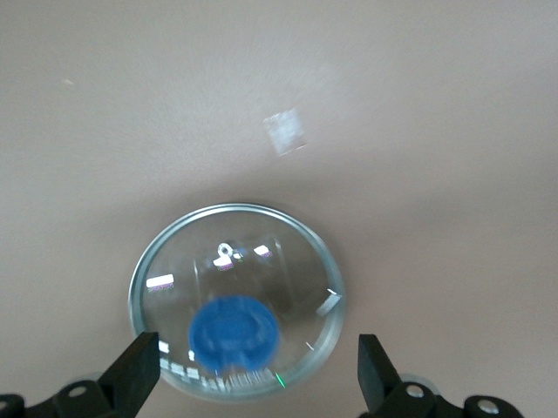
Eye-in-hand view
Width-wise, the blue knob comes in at 6.6 centimeters.
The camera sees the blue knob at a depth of 24.6 centimeters.
